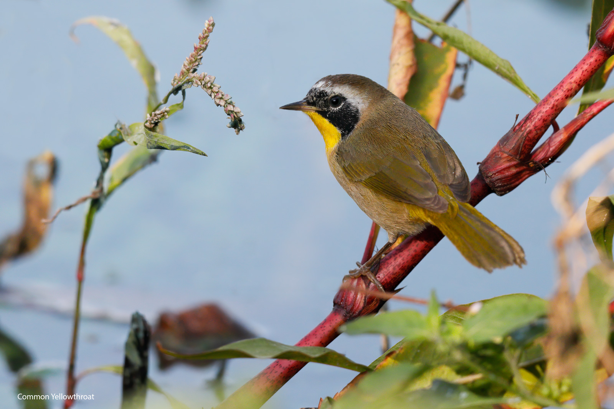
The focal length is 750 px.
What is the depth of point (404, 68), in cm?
27.0
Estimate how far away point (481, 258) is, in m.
0.239
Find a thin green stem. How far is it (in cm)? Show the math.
Location: (78, 299)
Edge pixels: (66, 408), (91, 200)
Apparent size = sqrt((91 - 66)^2 + (408 - 200)^2) = 209 px
Physical size ≈ 7.9 cm
Depth = focal length * physical size / apparent size = 750 * 7.9 / 209 = 28.3 cm
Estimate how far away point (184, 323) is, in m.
0.382
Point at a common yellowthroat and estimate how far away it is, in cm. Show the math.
Location: (400, 169)
Edge pixels: (314, 84), (500, 267)
Apparent size = sqrt((500 - 314)^2 + (267 - 84)^2) = 261 px
Physical size ≈ 10.6 cm
Depth = focal length * physical size / apparent size = 750 * 10.6 / 261 = 30.5 cm
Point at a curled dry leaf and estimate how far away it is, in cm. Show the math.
Location: (196, 332)
Edge pixels: (153, 341), (242, 325)
Apparent size = sqrt((242 - 153)^2 + (341 - 325)^2) = 90 px
Physical size ≈ 4.6 cm
Depth = focal length * physical size / apparent size = 750 * 4.6 / 90 = 38.3 cm
